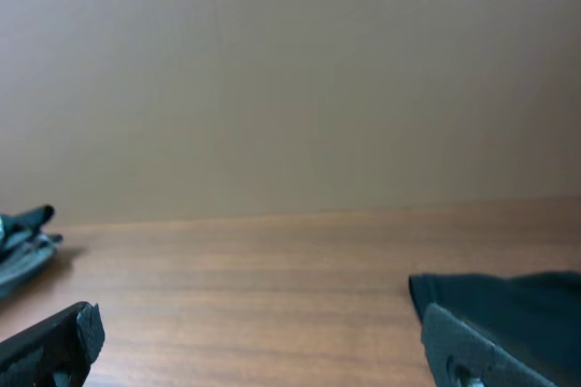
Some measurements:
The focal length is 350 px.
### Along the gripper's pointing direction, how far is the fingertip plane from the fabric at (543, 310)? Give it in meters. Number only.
0.193

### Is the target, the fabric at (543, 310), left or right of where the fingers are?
right

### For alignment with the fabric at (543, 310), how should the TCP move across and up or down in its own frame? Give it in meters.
0.277 right; 0.177 down

